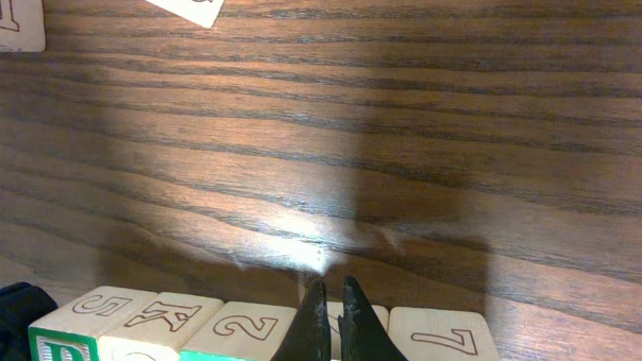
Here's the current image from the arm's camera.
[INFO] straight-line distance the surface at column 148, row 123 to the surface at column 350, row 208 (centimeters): 8
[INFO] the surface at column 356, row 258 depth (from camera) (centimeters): 12
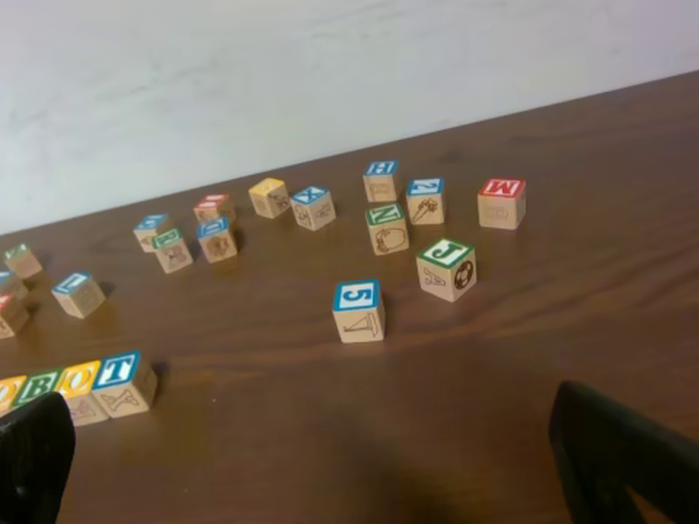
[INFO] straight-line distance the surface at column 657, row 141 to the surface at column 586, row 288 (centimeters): 23
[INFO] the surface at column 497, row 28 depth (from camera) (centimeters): 54
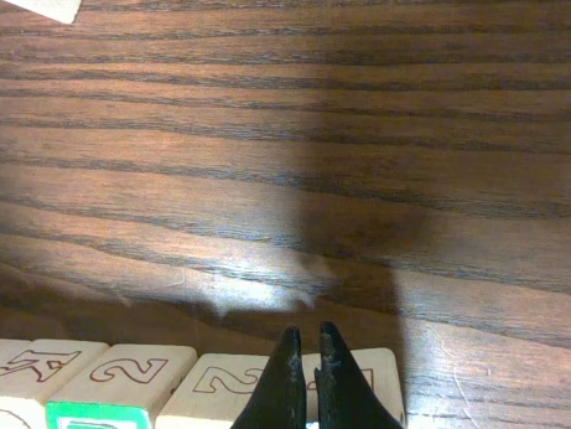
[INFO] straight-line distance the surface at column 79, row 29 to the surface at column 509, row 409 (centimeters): 16
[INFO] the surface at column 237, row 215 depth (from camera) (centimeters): 12
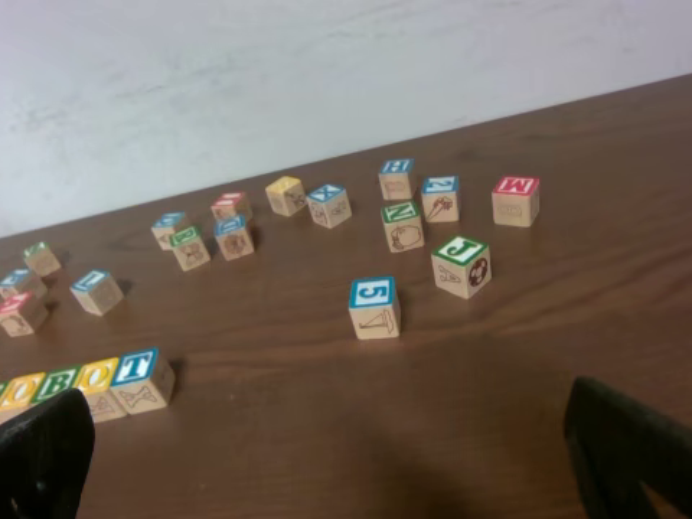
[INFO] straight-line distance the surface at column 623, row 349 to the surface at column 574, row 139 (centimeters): 30
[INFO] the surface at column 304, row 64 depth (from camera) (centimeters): 55
